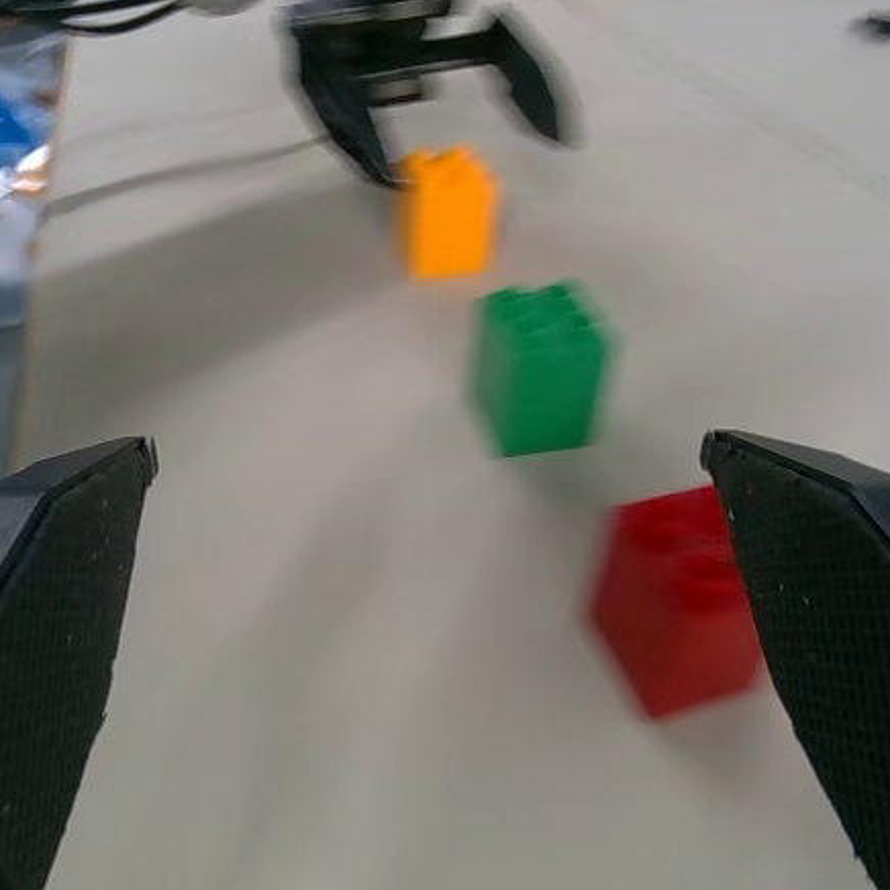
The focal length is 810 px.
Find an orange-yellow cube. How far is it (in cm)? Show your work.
Location: (452, 190)
Endpoints: (449, 150), (449, 276)
Size in the image = 276 - 150 = 126 px
True size ~ 4.8 cm
Depth = focal length * true size / size in the image = 810 * 4.8 / 126 = 30.9 cm
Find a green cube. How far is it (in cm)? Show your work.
Location: (541, 343)
Endpoints: (541, 288), (541, 452)
Size in the image = 452 - 288 = 164 px
True size ~ 4.8 cm
Depth = focal length * true size / size in the image = 810 * 4.8 / 164 = 23.7 cm
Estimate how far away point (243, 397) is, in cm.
26.2
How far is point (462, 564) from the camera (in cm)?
21.0
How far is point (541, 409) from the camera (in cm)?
23.0
